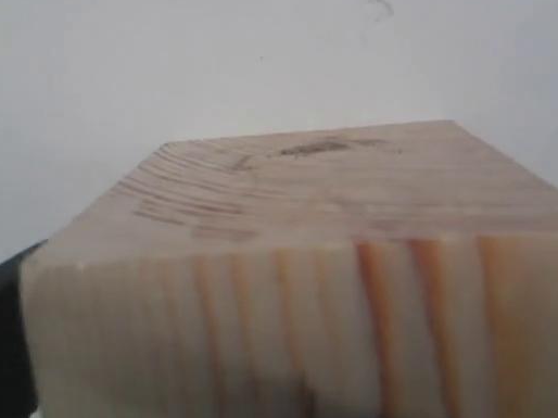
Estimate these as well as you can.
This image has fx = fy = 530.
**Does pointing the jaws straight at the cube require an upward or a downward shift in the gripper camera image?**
up

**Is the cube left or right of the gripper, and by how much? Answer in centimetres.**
right by 0.3 centimeters

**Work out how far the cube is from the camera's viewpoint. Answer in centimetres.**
around 7.2 centimeters

